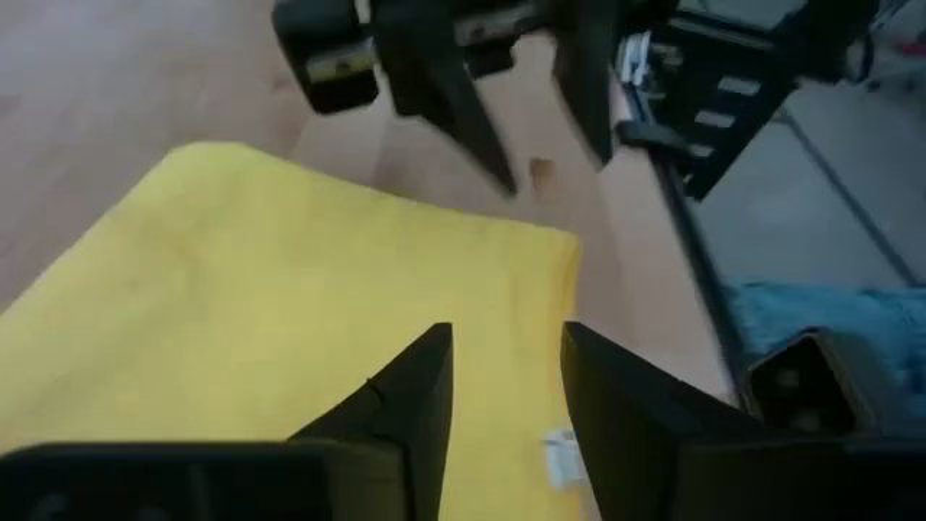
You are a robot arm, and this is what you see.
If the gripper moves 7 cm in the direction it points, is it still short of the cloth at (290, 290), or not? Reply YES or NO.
YES.
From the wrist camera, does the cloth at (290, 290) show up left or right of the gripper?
Left.
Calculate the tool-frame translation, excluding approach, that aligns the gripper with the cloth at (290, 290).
Left by 8.8 cm, then down by 2.5 cm.
